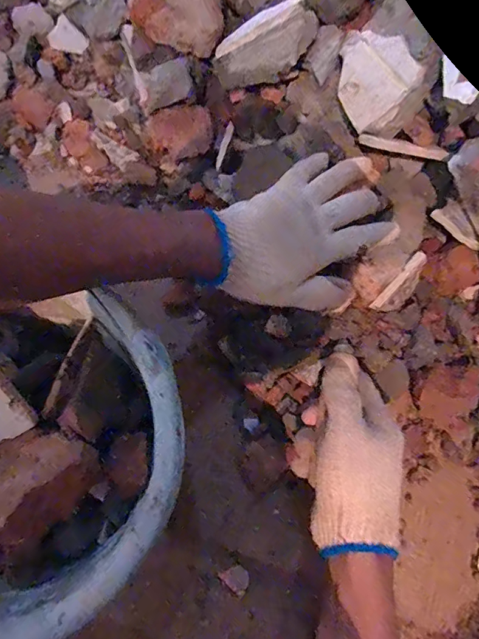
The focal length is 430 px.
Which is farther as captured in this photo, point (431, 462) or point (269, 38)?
point (431, 462)

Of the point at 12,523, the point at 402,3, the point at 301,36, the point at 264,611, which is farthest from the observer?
the point at 264,611

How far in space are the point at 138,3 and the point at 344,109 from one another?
0.215 meters

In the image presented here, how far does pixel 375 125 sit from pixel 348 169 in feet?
0.140

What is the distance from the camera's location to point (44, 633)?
0.279 metres

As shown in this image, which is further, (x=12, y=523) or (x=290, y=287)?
(x=290, y=287)

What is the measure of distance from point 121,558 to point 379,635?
179 millimetres

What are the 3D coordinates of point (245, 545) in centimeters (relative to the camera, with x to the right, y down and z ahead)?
(0.7, 23.1, 43.8)

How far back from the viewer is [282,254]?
36.2 centimetres

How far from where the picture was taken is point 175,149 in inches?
17.71

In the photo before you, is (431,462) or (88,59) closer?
(431,462)

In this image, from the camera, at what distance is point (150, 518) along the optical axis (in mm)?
292

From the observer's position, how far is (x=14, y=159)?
0.532m

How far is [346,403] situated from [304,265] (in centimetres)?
12.1

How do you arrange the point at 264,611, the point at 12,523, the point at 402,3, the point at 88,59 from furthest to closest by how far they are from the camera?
the point at 88,59, the point at 264,611, the point at 402,3, the point at 12,523

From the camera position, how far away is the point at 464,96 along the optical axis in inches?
12.99

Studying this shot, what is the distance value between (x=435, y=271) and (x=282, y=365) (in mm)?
186

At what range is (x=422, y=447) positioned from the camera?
0.444 m

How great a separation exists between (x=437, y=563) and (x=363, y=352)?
0.724ft

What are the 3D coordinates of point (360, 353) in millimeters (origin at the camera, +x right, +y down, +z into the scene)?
(123, 34, 436)

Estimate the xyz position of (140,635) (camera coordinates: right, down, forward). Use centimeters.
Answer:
(-9.8, 31.2, 42.4)

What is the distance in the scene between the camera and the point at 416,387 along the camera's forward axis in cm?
43.9

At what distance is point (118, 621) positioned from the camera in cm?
43.1
